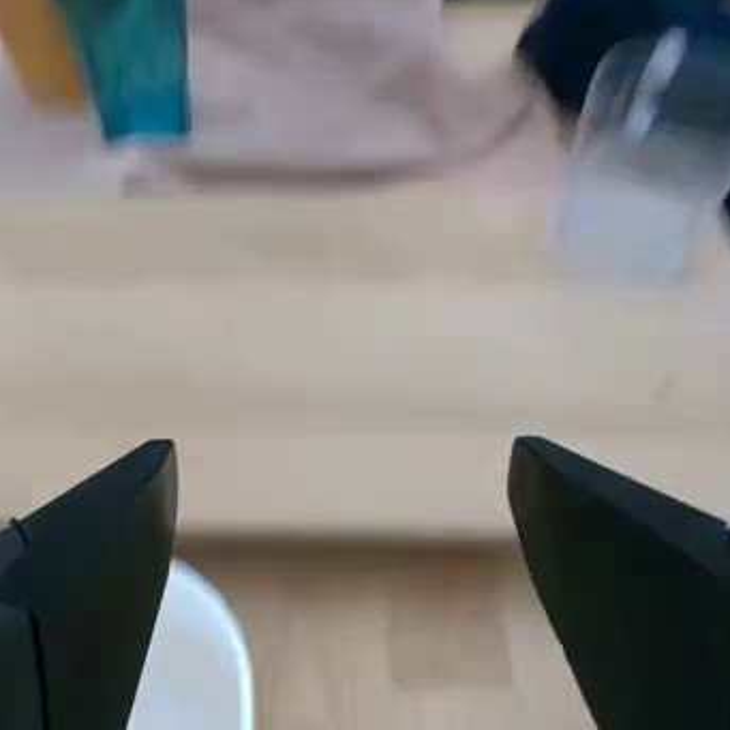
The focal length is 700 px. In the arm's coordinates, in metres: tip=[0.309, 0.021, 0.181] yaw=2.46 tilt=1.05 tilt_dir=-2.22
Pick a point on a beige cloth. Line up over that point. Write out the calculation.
Beige cloth: at (337, 101)
Spot straight below the gripper: (332, 696)
Gap right in the image ≈ 0.023 m
Gap up in the image ≈ 0.389 m
Image right, in the arm's axes = (cos(yaw), sin(yaw)) = (cos(2.46), sin(2.46)) = (-0.777, 0.630)
Image up, in the arm's axes = (-sin(yaw), cos(yaw)) = (-0.630, -0.777)
Move = gap right × image right + gap up × image up = 0.023 × (-0.777, 0.630) + 0.389 × (-0.630, -0.777) = (-0.263, -0.288) m
Goal = tip + move = (0.309, 0.021) + (-0.263, -0.288) = (0.046, -0.267) m
Length of the move = √((-0.263)² + (-0.288)²) = 0.390 m
Lined up to begin with (within 0.02 m)? 0.390 ≥ 0.02, so no
